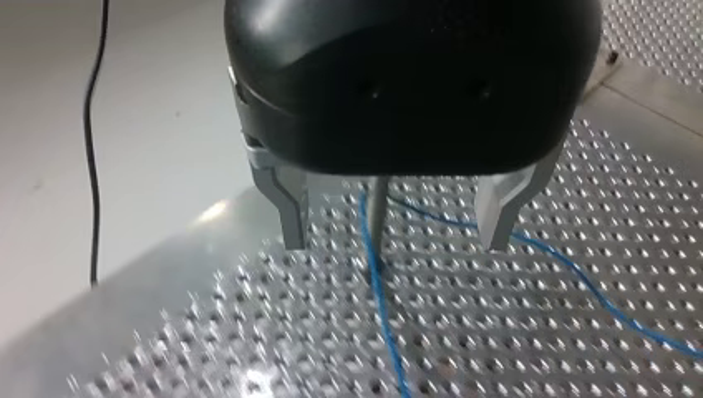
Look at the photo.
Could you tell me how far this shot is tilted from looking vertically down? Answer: 41°.
